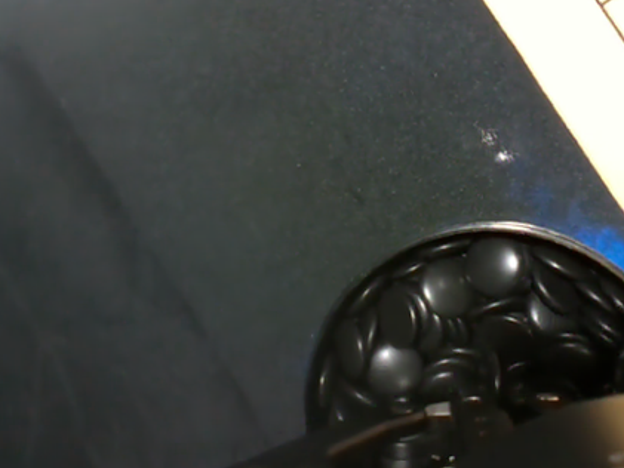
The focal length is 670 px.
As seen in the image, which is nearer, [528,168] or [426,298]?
[426,298]

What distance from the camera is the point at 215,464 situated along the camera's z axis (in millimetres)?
305

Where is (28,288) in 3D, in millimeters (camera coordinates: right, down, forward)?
(-132, 25, 329)

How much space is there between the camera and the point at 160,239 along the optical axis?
0.309m

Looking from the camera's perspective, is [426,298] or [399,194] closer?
[426,298]

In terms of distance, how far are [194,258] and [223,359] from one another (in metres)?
0.046

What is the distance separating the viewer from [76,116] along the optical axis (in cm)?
31.9

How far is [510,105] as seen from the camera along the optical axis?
0.263 meters

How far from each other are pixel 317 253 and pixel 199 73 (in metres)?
0.096

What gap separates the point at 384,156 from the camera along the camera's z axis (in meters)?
0.279

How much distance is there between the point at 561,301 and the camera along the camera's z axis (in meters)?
0.217

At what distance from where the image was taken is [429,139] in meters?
0.273

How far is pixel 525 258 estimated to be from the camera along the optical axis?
8.75 inches

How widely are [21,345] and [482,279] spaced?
224 millimetres

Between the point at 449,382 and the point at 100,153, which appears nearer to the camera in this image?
the point at 449,382

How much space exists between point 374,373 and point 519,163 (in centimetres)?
10.2

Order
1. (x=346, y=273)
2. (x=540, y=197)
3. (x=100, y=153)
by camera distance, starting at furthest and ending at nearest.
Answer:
(x=100, y=153), (x=346, y=273), (x=540, y=197)

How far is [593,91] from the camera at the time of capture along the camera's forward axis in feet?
0.830

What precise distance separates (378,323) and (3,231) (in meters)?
0.196

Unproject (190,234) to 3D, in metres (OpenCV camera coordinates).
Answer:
(-0.054, 0.000, 0.305)

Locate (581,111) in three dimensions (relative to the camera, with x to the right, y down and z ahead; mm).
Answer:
(105, -48, 255)

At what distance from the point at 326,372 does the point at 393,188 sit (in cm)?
8.3

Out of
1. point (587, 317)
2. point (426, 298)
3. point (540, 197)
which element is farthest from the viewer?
point (540, 197)
